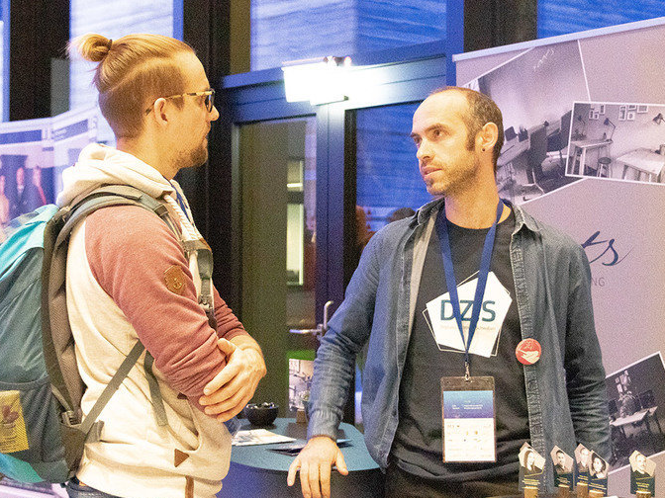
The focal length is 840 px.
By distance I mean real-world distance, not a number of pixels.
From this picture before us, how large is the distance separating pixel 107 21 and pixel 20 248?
5.01 m

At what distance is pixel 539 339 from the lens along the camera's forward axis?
82.0 inches

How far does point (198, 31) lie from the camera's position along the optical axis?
5.33 meters

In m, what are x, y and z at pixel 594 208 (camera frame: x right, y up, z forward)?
(1.03, 0.16, 3.31)

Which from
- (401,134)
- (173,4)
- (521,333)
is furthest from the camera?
(173,4)

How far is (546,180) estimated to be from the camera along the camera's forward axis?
11.2ft

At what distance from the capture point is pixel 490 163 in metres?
2.27

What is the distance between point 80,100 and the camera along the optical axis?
6126 mm

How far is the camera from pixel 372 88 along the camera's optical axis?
4494mm

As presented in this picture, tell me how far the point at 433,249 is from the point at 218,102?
11.4 ft

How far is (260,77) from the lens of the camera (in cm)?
505

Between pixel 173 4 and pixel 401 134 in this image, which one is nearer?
pixel 401 134

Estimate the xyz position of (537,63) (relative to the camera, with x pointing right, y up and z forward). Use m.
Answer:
(0.84, 0.76, 3.44)

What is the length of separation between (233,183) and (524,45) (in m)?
2.42

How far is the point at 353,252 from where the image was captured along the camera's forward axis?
467 centimetres

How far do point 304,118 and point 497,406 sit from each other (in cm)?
318

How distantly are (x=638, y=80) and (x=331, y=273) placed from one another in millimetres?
2079

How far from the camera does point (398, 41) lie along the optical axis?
455cm

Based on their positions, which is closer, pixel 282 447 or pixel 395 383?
pixel 395 383

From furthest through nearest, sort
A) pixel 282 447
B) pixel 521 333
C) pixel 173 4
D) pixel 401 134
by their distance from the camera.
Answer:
pixel 173 4
pixel 401 134
pixel 282 447
pixel 521 333

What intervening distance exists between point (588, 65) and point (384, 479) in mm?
1897

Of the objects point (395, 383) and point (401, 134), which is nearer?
point (395, 383)

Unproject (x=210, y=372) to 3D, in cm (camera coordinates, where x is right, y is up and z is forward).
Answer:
(-19, -20, 134)
